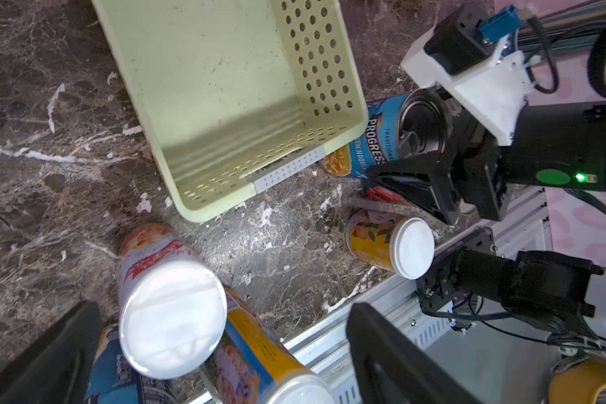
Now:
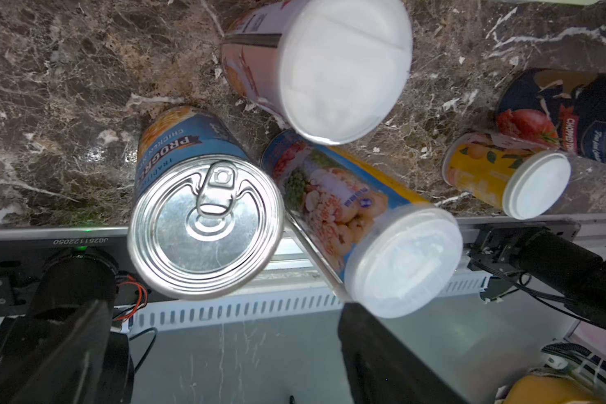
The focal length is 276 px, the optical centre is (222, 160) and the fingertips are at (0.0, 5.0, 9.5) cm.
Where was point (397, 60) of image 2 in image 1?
[211, 296]
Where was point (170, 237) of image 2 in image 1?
out of view
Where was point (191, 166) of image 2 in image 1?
out of view
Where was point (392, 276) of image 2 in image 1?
out of view
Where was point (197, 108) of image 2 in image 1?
[114, 324]
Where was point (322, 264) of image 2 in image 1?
out of view
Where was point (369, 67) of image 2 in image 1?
[193, 308]
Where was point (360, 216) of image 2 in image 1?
out of view
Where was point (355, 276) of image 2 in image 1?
out of view
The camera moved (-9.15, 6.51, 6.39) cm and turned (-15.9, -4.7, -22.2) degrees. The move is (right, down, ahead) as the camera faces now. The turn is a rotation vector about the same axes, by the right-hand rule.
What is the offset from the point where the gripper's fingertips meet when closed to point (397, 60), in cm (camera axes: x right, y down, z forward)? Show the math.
Match in image 1: (211, 296)
Lens distortion: small
Corrected for the turn = (211, 296) rotated by (15.9, 4.7, 22.2) degrees = (201, 203)
Disparity in x = 201 − 397 = -196 px
Pixels from centre = 201 − 222 = -21 px
Depth = (focal length × move right − pixels from centre × move ahead) ÷ disparity = (276 × (-9.15) − (-21) × 6.39) ÷ (-196) = (-2525.4 − (-134.19)) ÷ (-196) = -2391.21 ÷ (-196) = 12.2 cm
Right of the camera ≈ 7.7 cm
Down from the camera ≈ -4.1 cm
From the fingertips = (right, down, depth) − fingertips = (7.7, -4.1, 12.2) − (0.0, 5.0, 9.5) = (7.7, -9.1, 2.7) cm
Between the fingers? no
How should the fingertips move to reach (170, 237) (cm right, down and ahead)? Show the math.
Match in image 1: out of view, so can't triangulate
Depth ≈ 14.5 cm
Right of the camera ≈ -2.7 cm
Down from the camera ≈ 3.8 cm
From the fingertips = (right, down, depth) − fingertips = (-2.7, 3.8, 14.5) − (0.0, 5.0, 9.5) = (-2.7, -1.2, 5.0) cm
Between the fingers? no
